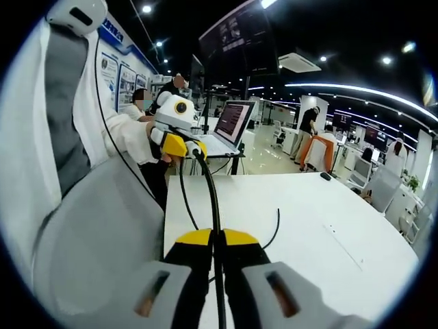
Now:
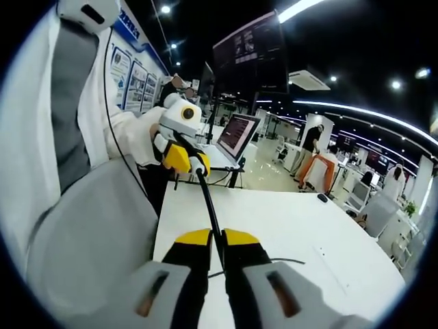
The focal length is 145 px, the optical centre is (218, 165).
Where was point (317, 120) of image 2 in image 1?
[312, 102]
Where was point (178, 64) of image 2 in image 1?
[165, 61]
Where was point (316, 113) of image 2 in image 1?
[309, 95]
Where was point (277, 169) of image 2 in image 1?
[277, 154]
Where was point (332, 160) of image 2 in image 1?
[331, 140]
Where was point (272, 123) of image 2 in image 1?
[267, 109]
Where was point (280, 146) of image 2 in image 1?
[277, 130]
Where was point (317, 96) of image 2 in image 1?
[309, 78]
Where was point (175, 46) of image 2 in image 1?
[160, 44]
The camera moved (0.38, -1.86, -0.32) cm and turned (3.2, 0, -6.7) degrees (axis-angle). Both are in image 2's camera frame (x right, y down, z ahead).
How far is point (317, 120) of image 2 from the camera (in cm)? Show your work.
Same point in image 1: (312, 102)
Lens distortion: too large to triangulate
Depth by eye ≈ 492.7 cm
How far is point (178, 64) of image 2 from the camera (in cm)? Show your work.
Same point in image 1: (165, 61)
Lens distortion: too large to triangulate
Depth by eye ≈ 381.3 cm
